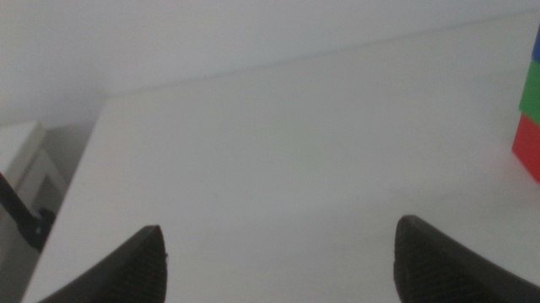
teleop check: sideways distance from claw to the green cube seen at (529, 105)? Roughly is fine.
Right 22 centimetres.
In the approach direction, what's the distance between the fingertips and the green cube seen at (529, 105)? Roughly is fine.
22 centimetres.
